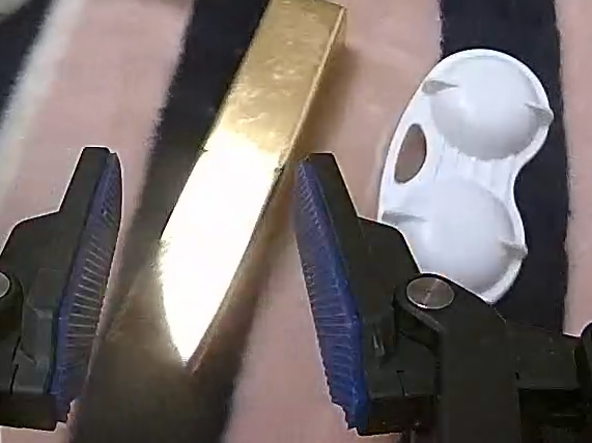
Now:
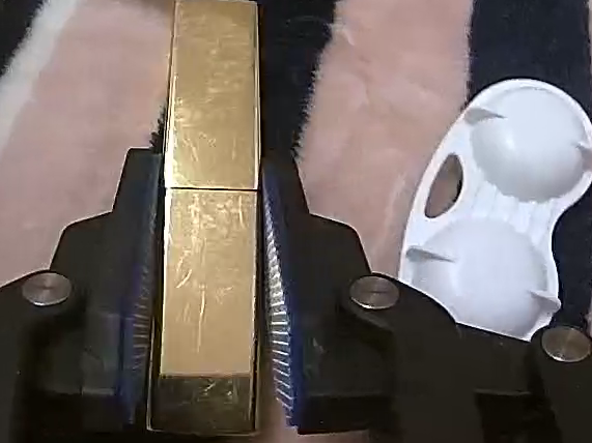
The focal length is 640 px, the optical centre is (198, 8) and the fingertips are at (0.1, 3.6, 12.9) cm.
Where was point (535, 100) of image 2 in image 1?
[488, 68]
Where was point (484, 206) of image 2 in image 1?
[448, 167]
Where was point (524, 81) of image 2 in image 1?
[477, 50]
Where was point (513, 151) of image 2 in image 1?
[471, 116]
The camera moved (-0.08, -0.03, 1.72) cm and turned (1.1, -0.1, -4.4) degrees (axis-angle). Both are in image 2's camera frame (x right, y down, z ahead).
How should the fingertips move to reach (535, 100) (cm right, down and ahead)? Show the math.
Match in image 1: (488, 68)
Lens distortion: too large to triangulate
Depth by eye ~ 11.8 cm
Right of the camera ~ 7.0 cm
Down from the camera ~ 1.9 cm
From the fingertips = (right, down, depth) - fingertips = (7.0, 1.9, 11.8) - (0.1, 3.6, 12.9) = (6.9, -1.7, -1.1) cm
Would closing now pinch that exact spot? no
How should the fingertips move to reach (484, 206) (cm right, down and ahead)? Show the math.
Match in image 1: (448, 167)
Lens distortion: too large to triangulate
Depth by eye ~ 10.8 cm
Right of the camera ~ 5.4 cm
Down from the camera ~ 3.7 cm
From the fingertips = (right, down, depth) - fingertips = (5.4, 3.7, 10.8) - (0.1, 3.6, 12.9) = (5.3, 0.1, -2.1) cm
Would closing now pinch that exact spot? no
